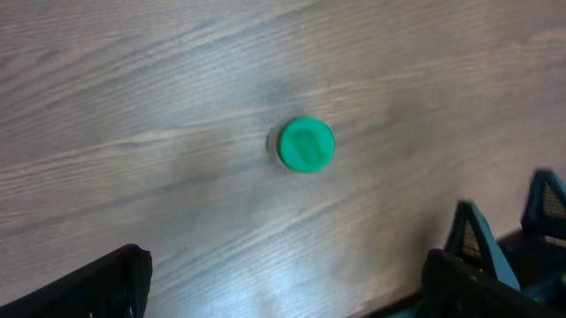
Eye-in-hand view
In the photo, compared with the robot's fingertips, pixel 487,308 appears lower.
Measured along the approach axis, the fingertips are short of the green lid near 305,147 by 23.3cm.
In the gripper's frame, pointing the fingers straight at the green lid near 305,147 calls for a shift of 2.5cm right and 6.1cm down.
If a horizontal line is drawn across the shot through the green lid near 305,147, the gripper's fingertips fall below it.
